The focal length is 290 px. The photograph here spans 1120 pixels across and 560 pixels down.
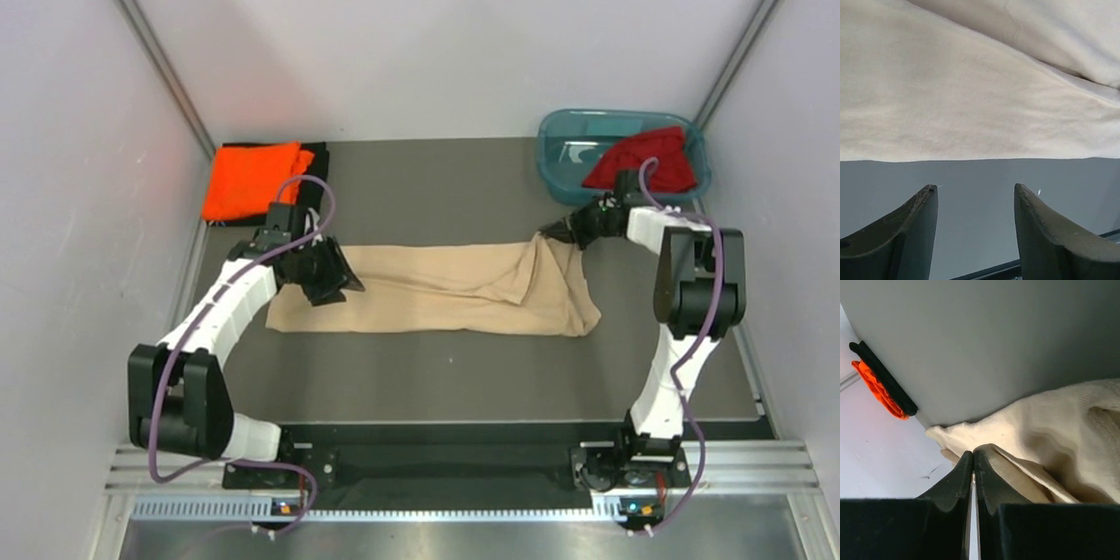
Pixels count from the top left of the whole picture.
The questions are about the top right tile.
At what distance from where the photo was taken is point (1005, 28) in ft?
0.73

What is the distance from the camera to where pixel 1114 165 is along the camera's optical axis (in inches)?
16.46

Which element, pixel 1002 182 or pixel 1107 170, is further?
pixel 1107 170

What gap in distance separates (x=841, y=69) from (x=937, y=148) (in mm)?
94

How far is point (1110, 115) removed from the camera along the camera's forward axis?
333mm

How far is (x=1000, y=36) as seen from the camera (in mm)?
223

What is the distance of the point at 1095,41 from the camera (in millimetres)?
276

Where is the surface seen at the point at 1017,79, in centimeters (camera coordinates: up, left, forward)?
(5.2, -3.1, 25.1)

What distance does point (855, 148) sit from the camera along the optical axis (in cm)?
20.4

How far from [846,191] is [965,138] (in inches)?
4.16

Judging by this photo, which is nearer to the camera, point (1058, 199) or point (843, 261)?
point (843, 261)

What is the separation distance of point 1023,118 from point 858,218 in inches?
6.75

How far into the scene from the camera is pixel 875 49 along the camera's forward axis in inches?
7.24

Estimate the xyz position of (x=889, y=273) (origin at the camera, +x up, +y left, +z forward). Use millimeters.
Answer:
(-33, 22, 69)

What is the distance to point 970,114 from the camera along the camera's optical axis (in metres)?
0.24

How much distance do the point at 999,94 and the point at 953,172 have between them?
8.3 centimetres
